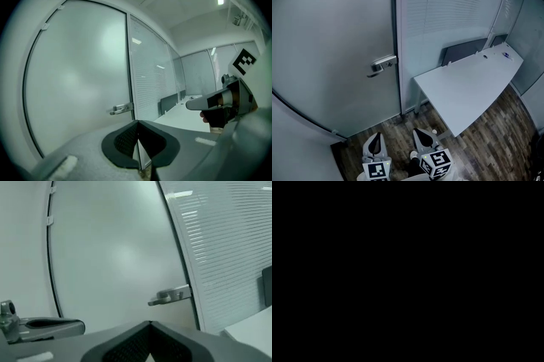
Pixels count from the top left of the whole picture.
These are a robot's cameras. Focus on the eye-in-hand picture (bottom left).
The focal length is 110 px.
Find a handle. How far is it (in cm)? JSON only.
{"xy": [171, 297], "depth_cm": 53.3}
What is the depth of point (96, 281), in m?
0.59
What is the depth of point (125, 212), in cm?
59.1
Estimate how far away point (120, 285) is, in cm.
57.9
